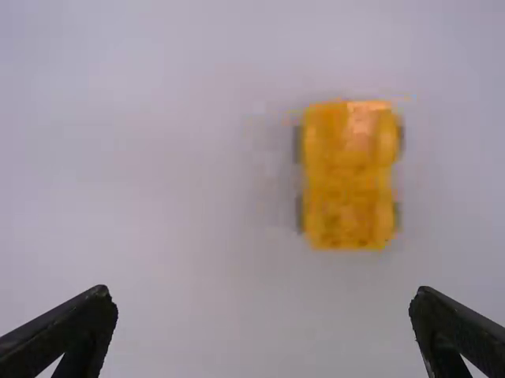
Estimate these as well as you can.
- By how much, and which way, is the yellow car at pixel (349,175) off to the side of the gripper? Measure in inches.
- right 2.1 in
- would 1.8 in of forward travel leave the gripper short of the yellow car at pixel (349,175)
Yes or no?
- yes
